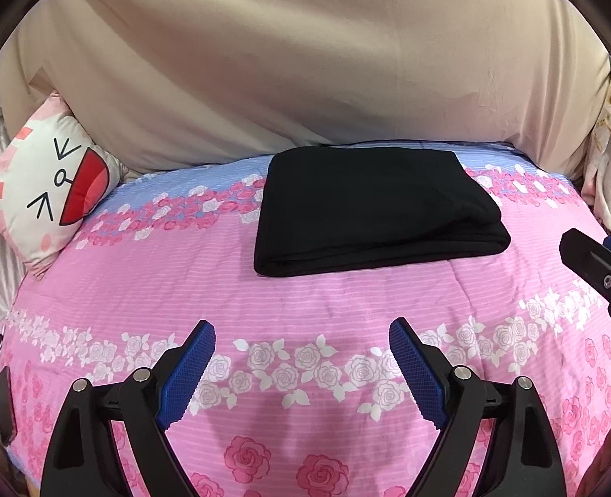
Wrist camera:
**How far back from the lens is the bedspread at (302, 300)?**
Roughly 9.0 inches.

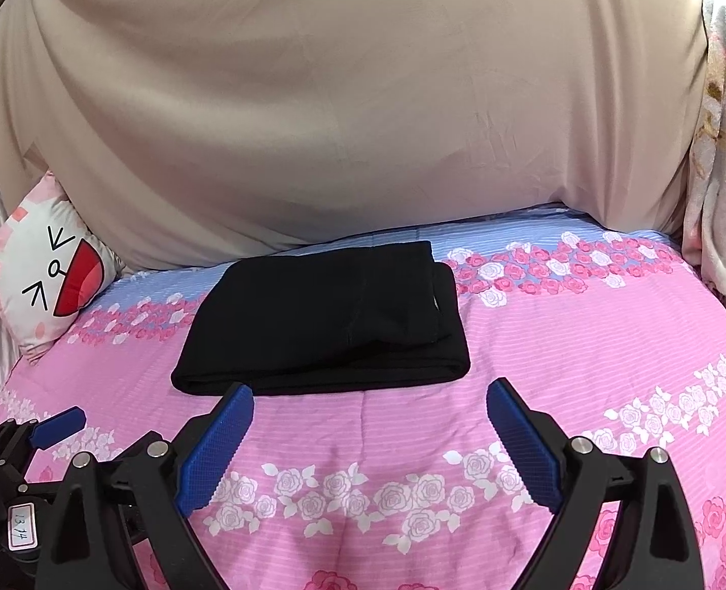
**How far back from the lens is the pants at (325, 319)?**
Roughly 11.6 inches.

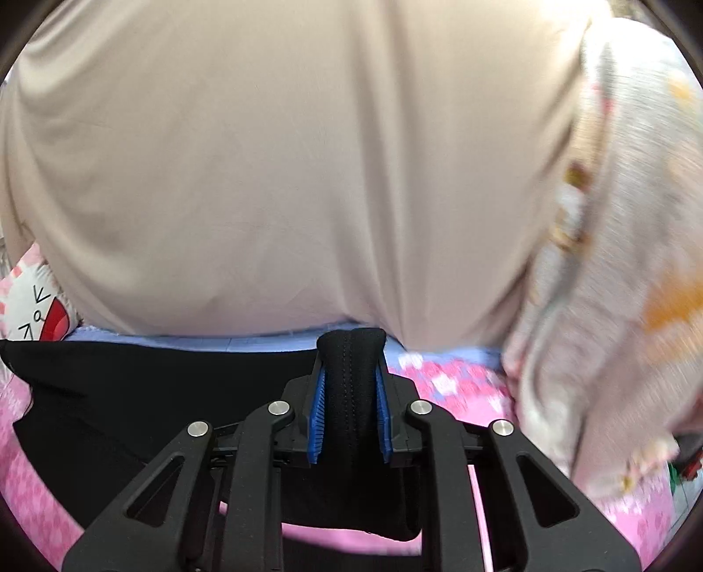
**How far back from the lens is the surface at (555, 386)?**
Roughly 9.7 inches.

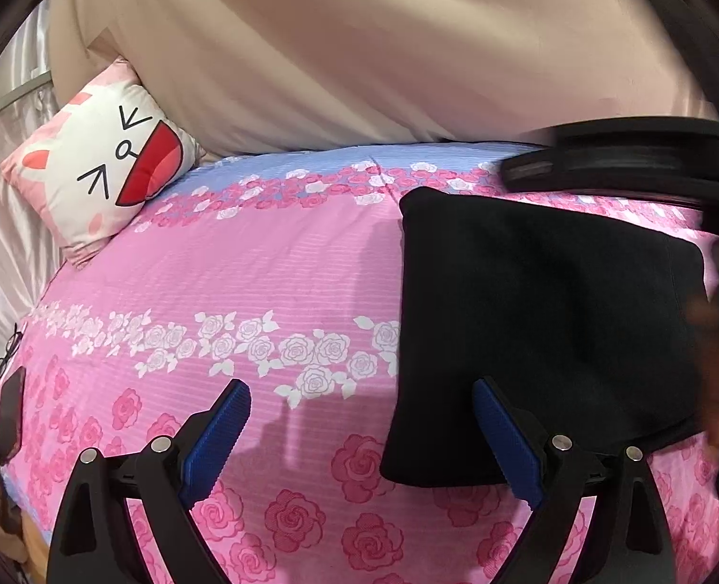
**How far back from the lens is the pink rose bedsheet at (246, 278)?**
Roughly 10.3 inches.

